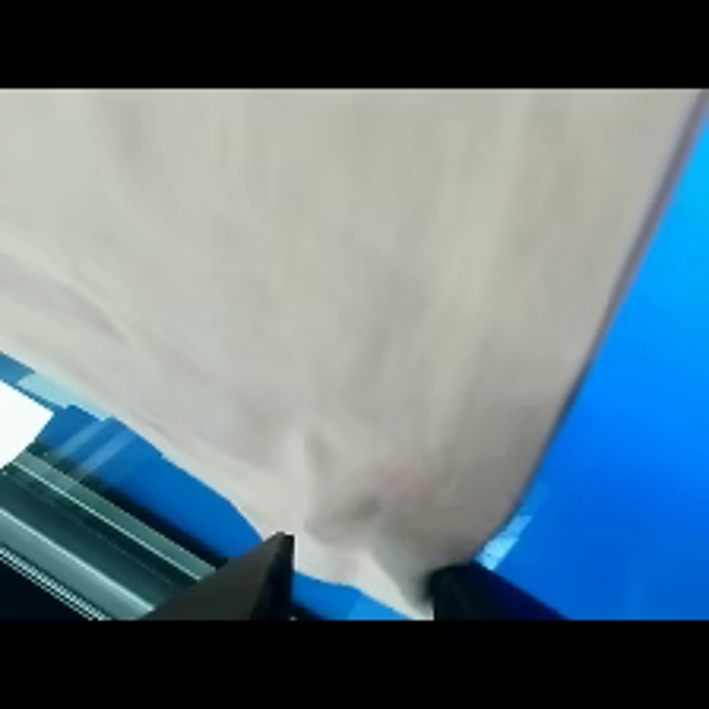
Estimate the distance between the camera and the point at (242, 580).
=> About 13.0 centimetres.
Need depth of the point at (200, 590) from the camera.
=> About 12.5 centimetres.
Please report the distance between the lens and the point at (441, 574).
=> About 14.1 centimetres.
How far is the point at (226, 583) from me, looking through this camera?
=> About 12.8 centimetres.
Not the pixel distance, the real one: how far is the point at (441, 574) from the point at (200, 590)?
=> About 4.7 centimetres.
